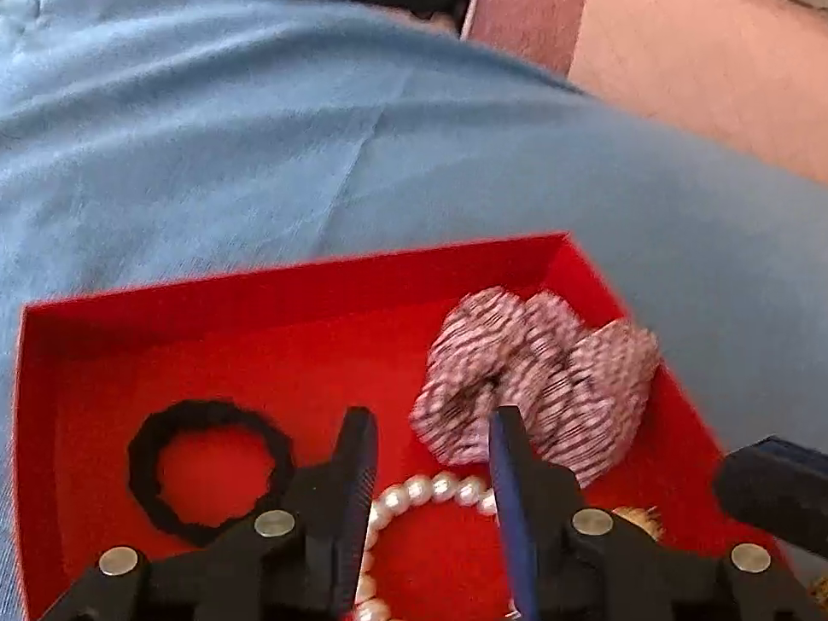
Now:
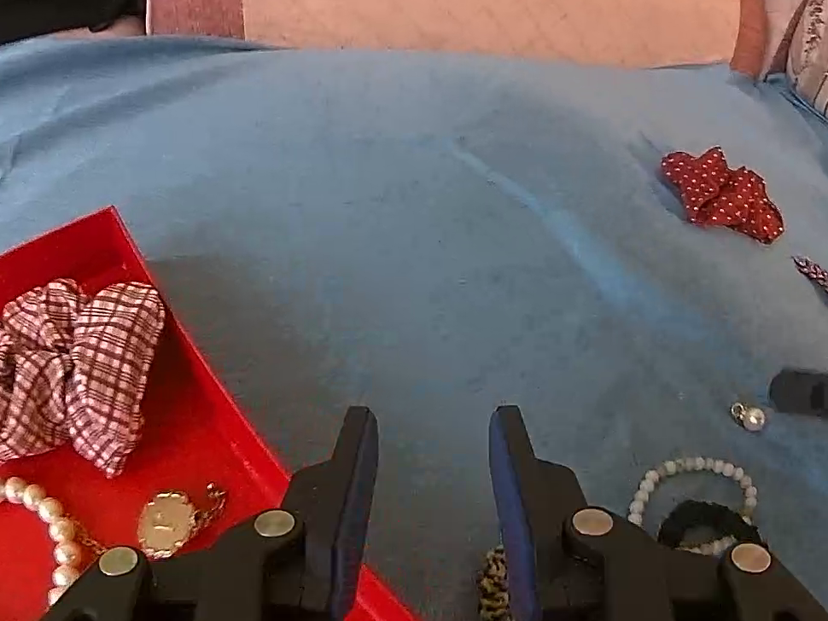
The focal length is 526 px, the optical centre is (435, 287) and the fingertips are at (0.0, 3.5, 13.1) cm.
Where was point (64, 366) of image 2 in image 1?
[567, 383]
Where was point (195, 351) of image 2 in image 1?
[678, 393]
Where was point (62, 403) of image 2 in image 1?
[558, 417]
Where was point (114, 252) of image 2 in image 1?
[547, 273]
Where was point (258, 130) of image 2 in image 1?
[621, 185]
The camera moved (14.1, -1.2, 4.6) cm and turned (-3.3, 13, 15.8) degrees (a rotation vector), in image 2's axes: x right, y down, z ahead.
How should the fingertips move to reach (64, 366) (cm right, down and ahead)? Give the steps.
Same point in image 1: (567, 383)
Lens distortion: too large to triangulate
Depth by eye ≈ 14.9 cm
Right of the camera ≈ -13.0 cm
Down from the camera ≈ 2.8 cm
Offset = (right, down, depth) - fingertips = (-13.0, 2.8, 14.9) - (0.0, 3.5, 13.1) = (-13.0, -0.7, 1.8) cm
Would the fingertips close on that exact spot? no
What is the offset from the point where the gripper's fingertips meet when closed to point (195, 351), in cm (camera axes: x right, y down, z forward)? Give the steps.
Same point in image 1: (678, 393)
Lens distortion: too large to triangulate
Depth by eye ≈ 16.4 cm
Right of the camera ≈ -8.1 cm
Down from the camera ≈ 2.2 cm
Offset = (right, down, depth) - fingertips = (-8.1, 2.2, 16.4) - (0.0, 3.5, 13.1) = (-8.1, -1.3, 3.3) cm
Would the fingertips close on that exact spot? no
